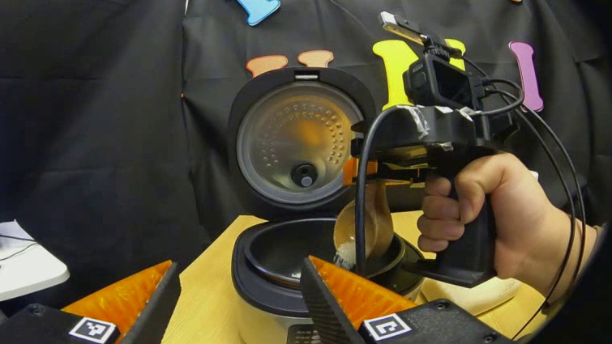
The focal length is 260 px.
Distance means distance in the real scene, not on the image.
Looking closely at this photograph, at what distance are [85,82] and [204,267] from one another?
0.726m

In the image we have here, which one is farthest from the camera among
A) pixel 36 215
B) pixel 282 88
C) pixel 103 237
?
pixel 103 237

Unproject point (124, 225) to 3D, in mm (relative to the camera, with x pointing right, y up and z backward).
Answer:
(-593, -222, -689)

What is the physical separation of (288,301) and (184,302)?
0.847ft

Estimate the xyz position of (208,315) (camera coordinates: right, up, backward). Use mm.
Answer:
(-134, -260, -324)

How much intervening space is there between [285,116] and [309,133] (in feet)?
0.150

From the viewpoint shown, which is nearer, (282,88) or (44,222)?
(282,88)

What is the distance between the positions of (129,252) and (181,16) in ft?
3.644

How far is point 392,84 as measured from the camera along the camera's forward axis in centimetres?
75.1

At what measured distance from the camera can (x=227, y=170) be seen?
0.887 meters

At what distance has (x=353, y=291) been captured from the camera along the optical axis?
11.2cm

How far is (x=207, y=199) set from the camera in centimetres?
89.9

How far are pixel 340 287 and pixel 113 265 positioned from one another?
2.959ft

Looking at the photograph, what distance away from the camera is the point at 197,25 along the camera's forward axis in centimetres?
82.1

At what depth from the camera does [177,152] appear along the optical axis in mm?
854

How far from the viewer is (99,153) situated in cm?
60.9

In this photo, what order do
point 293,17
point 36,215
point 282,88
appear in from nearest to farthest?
point 282,88
point 36,215
point 293,17

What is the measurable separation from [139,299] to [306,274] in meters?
0.091

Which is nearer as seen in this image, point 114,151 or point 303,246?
point 303,246

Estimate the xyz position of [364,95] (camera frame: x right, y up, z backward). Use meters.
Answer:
(0.086, 0.117, -0.340)

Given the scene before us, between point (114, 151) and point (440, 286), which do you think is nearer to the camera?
point (440, 286)

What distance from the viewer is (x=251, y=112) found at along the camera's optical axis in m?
0.317

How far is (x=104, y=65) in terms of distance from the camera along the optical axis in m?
0.576
